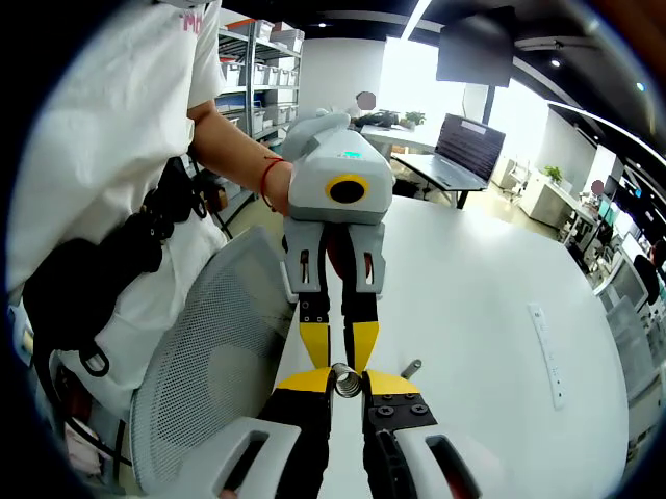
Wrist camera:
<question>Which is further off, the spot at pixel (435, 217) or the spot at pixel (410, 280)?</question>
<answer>the spot at pixel (435, 217)</answer>
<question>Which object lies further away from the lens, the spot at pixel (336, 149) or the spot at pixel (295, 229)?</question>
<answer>the spot at pixel (295, 229)</answer>
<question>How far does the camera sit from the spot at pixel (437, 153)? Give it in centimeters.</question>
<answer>88.3 centimetres</answer>
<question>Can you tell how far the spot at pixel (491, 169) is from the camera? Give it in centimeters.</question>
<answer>64.7 centimetres</answer>
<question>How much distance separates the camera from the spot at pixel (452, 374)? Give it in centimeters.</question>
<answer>31.3 centimetres</answer>
